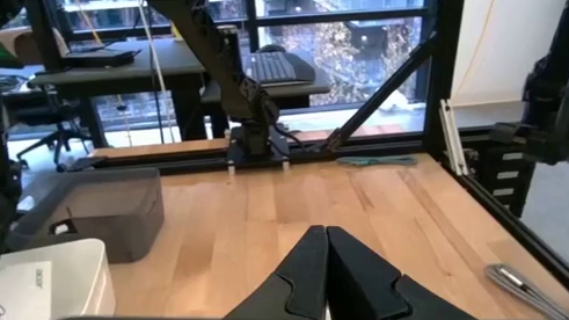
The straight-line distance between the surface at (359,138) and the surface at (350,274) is 0.75 metres.
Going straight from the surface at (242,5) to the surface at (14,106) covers 1.84 metres.
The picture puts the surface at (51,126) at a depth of 3.10 metres.
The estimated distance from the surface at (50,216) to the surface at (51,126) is 2.96 metres.
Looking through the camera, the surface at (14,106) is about 2.71 metres away.
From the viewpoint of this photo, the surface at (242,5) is 3.06 metres away.
